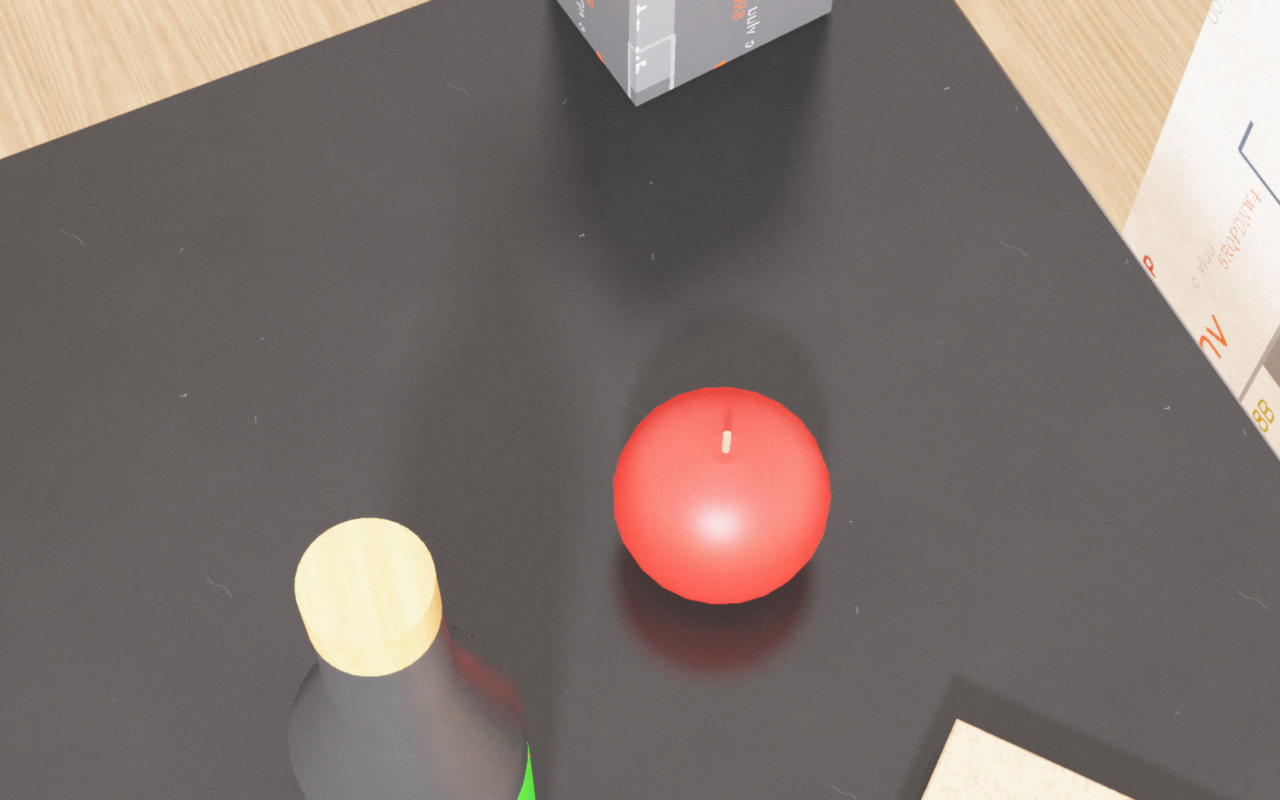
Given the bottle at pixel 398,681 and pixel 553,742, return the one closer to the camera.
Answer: the bottle at pixel 398,681
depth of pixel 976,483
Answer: 27.7 inches
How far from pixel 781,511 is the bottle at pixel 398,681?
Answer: 8.3 inches
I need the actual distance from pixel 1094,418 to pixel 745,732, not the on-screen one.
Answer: 6.7 inches
